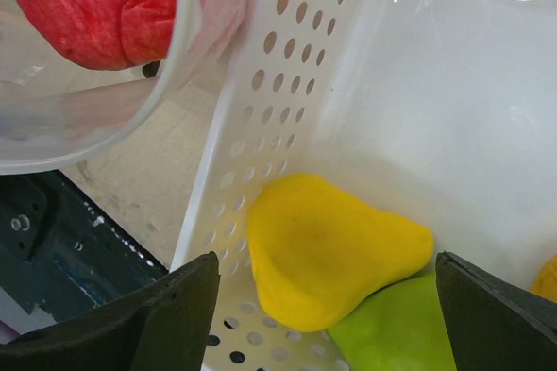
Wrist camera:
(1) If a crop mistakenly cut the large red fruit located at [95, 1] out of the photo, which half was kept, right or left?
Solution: Right.
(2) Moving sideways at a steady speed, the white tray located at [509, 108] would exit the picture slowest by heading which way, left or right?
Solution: Left.
